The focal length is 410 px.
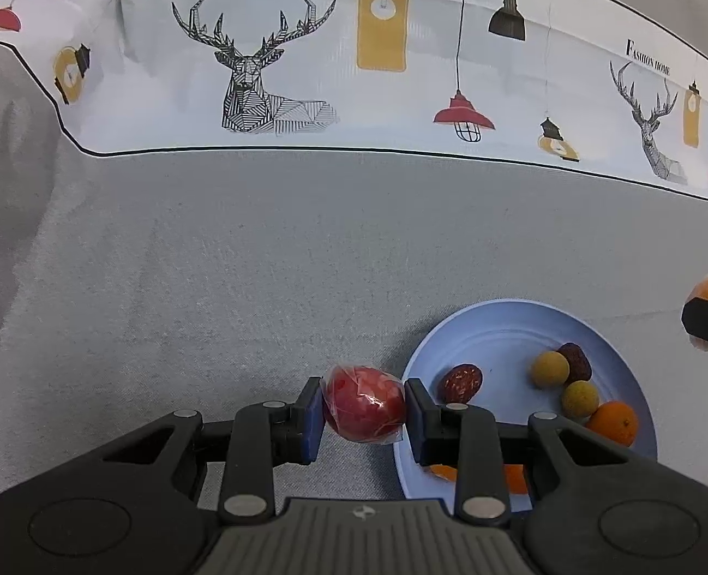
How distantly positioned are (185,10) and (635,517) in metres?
0.539

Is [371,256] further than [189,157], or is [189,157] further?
[189,157]

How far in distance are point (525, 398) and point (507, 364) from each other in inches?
1.10

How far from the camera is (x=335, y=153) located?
15.20 inches

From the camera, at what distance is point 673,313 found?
0.329m

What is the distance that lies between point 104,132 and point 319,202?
25.1cm

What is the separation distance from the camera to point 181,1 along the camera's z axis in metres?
0.354

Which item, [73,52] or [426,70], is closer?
[73,52]

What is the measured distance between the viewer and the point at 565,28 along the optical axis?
43.2 centimetres

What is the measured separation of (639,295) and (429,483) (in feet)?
0.967

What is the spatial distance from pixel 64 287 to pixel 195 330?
0.392 ft

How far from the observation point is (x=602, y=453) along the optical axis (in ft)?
0.233

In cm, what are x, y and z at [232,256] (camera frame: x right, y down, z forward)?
(-9.1, -2.4, 29.5)

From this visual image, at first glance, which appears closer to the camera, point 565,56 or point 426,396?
point 426,396

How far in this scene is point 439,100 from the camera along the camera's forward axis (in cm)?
44.4

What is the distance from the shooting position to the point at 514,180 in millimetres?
409

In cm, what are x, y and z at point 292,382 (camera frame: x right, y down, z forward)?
(-3.8, 5.9, 24.4)

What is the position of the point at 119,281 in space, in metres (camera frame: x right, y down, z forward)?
(-0.173, -0.004, 0.264)

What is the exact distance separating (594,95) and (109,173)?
0.639 metres

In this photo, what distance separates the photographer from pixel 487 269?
1.068 feet

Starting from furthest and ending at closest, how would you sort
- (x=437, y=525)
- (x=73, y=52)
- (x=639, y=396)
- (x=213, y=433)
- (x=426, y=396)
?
(x=73, y=52), (x=639, y=396), (x=426, y=396), (x=213, y=433), (x=437, y=525)

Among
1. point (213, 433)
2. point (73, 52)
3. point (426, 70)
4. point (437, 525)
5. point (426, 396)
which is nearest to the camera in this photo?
point (437, 525)

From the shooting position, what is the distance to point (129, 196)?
1.030 feet
